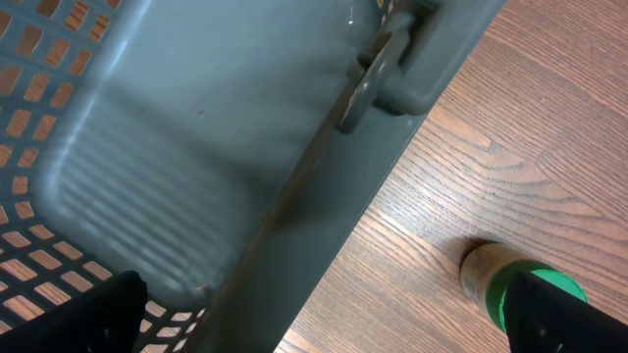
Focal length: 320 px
Q: Checking: how far is pixel 189,40 from pixel 156,54, in meters? Roughly is fine.
A: 0.04
Q: How far away from the viewer does pixel 90,283 sit, in meters? Roughly is fine.
A: 0.30
Q: What depth would a depth sensor at the camera report for pixel 162,200, in meters? Roughly is fine.
A: 0.33
Q: depth of pixel 168,270
Report lengths in meters. Roughly is fine.
A: 0.34
Q: Pixel 237,201 — depth, in meters? Roughly is fine.
A: 0.32
Q: Need depth of pixel 210,45 from the camera. Report lengths in meters. Roughly is fine.
A: 0.31
